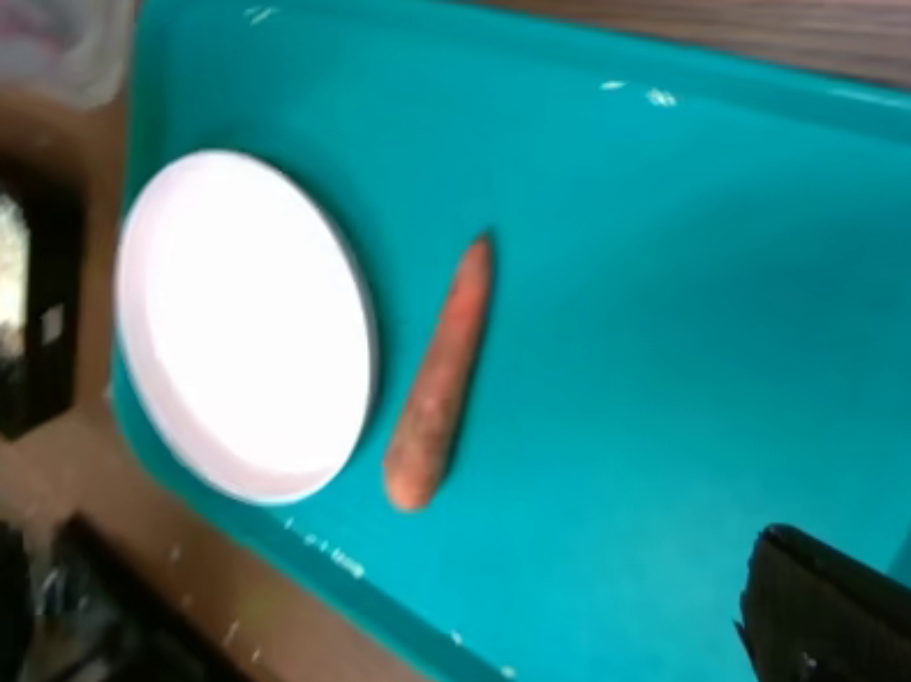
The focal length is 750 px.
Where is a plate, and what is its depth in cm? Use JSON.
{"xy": [243, 327], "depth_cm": 40.7}
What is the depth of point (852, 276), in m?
0.24
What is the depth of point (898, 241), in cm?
23.6
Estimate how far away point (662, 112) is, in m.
0.27
